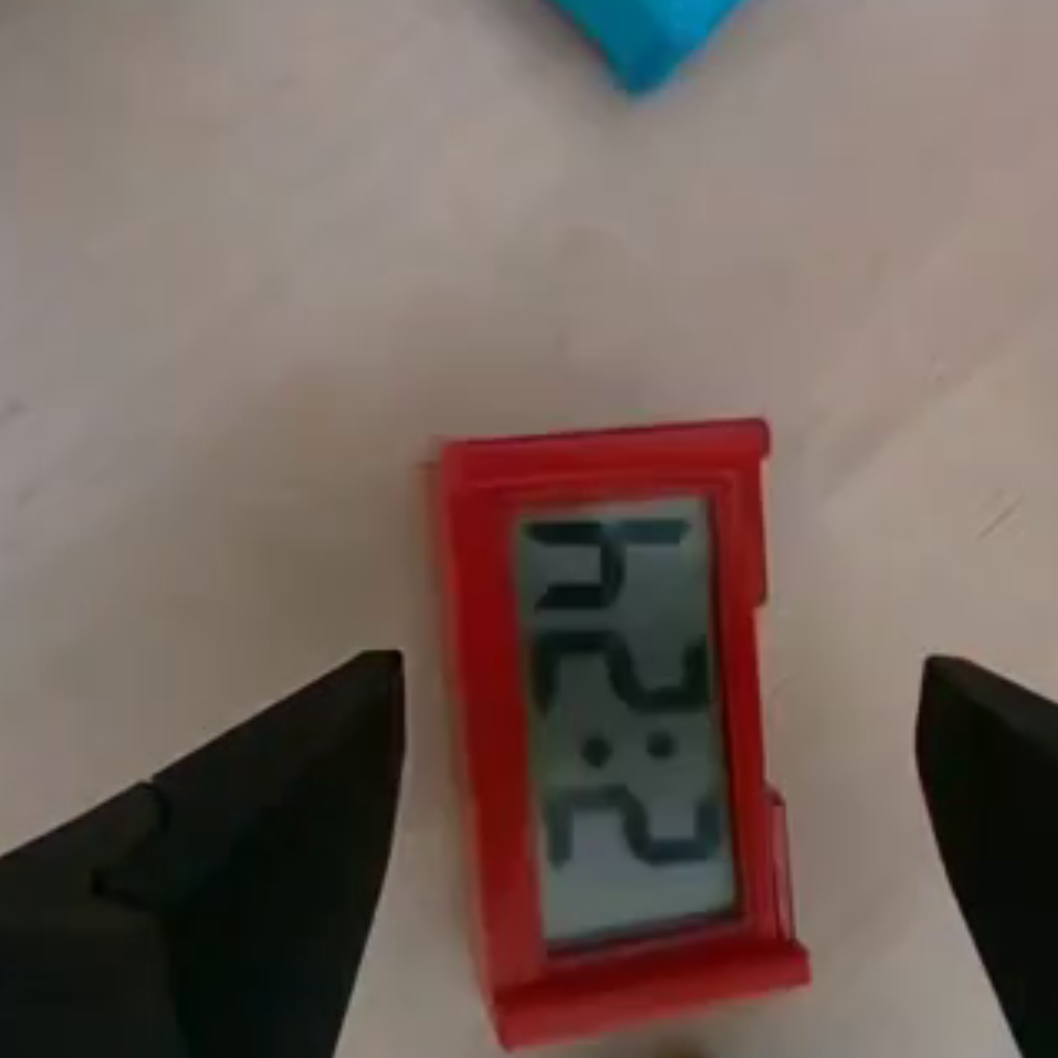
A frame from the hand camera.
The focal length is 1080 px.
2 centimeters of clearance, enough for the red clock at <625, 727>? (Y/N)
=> N
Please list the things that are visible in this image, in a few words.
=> Red digital clock, black gripper fingers, blue object, pale surface
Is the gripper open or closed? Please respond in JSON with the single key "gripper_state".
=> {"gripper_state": "open"}
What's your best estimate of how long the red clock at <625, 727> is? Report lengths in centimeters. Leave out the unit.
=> 6.3
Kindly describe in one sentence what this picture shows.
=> A small red digital clock lies on a pale surface between two black gripper fingers, with the corner of a blue object visible at the top edge.
